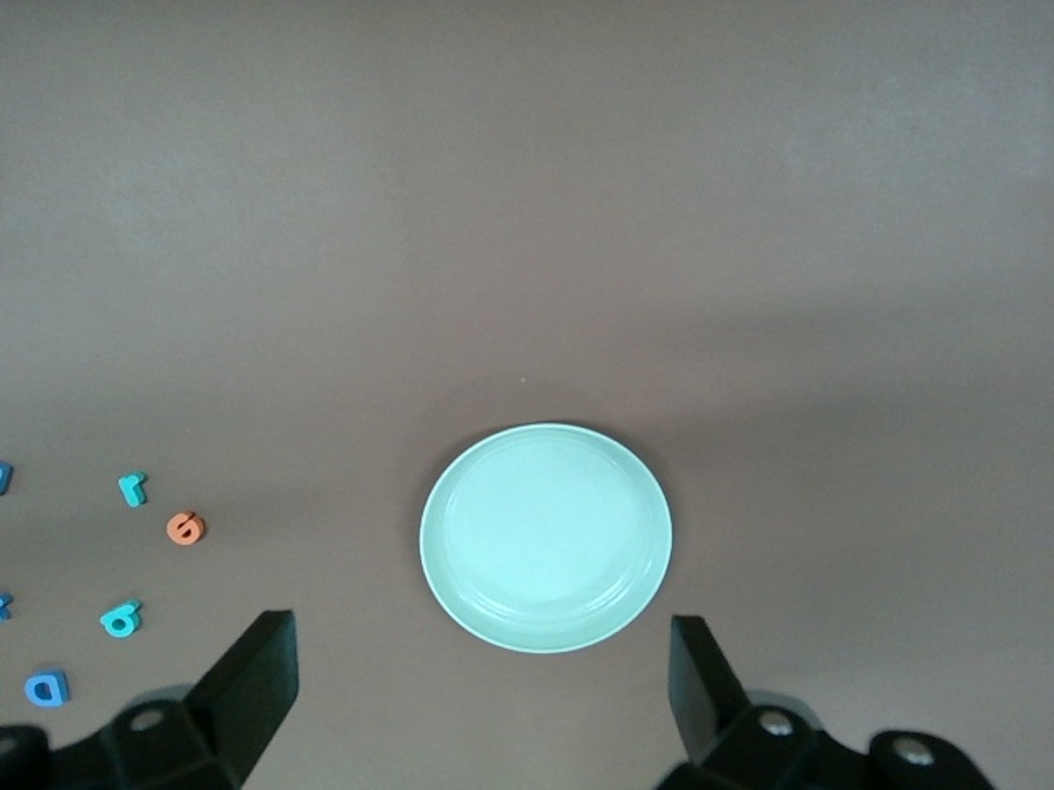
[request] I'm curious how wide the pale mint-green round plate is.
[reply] 0.197 m
